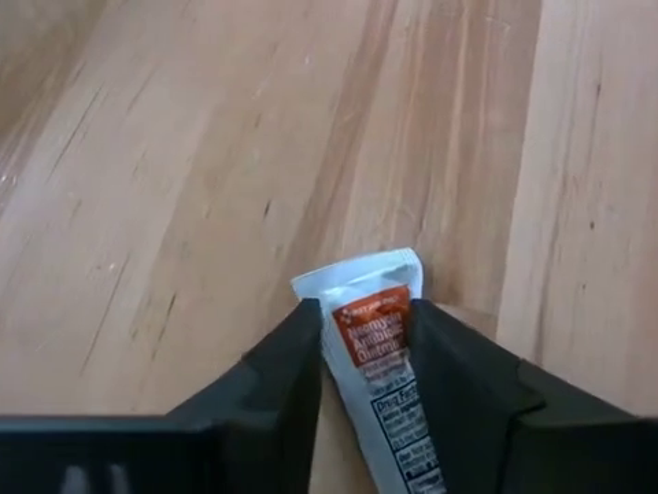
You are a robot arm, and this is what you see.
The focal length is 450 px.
So how far away from us is the surface at (x=355, y=339) in this picture in cm?

9.9

Say whether the surface at (x=444, y=154) is located less than 30 cm from the camera that shot this. (Y/N)

Y

Please identify which of the surface at (x=172, y=173) and the surface at (x=225, y=439) is nearest the camera.

surface at (x=225, y=439)

Guess how far the surface at (x=516, y=306) is from the lens. Report lengths in cm.

11.4

